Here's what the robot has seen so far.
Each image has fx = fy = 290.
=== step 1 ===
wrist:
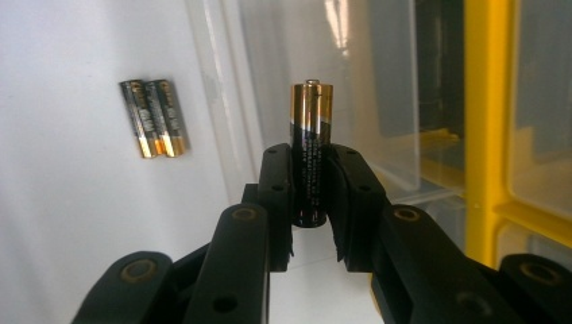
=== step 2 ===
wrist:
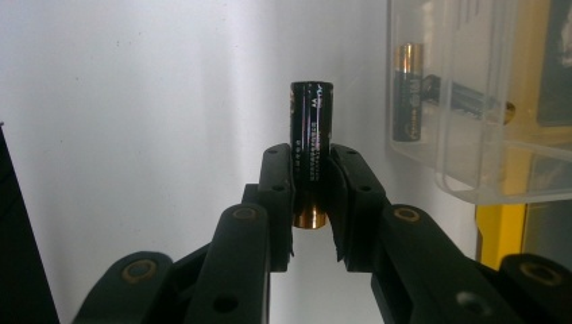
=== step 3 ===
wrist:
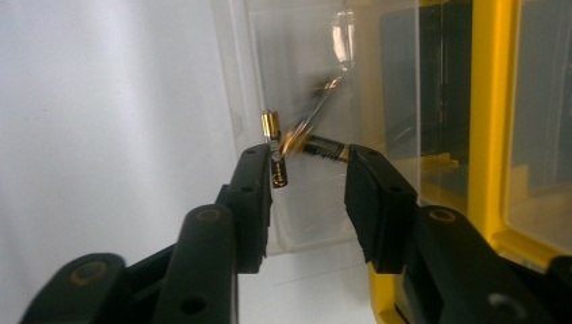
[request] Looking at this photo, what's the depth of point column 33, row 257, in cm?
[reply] 20.8
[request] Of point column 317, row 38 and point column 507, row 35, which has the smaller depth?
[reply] point column 507, row 35
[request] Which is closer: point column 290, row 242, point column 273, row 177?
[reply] point column 273, row 177
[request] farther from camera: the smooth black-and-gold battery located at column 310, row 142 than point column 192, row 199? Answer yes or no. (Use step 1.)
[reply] no
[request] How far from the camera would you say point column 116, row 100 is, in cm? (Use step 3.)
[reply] 19.5
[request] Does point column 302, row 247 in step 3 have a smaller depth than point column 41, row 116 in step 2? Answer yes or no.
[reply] no
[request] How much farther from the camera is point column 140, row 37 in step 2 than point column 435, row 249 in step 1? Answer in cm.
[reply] 10.0
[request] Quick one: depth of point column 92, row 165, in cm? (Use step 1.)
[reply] 19.4
